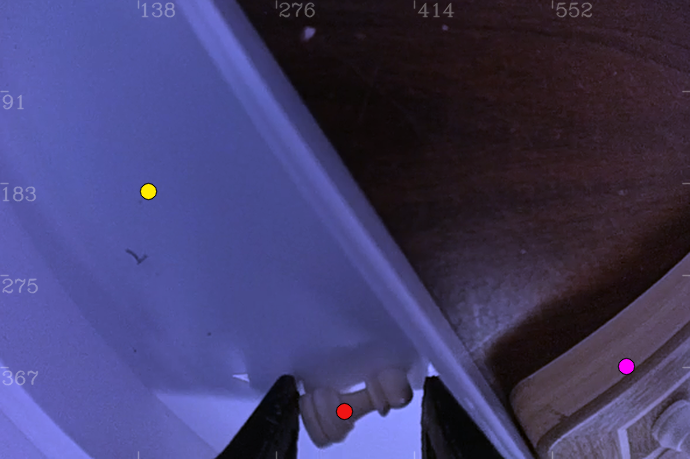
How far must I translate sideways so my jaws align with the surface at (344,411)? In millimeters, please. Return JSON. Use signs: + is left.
{"left_mm": 4}
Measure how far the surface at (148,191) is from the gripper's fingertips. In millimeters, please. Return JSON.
{"estimate_mm": 73}
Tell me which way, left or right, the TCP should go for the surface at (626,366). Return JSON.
{"estimate": "right"}
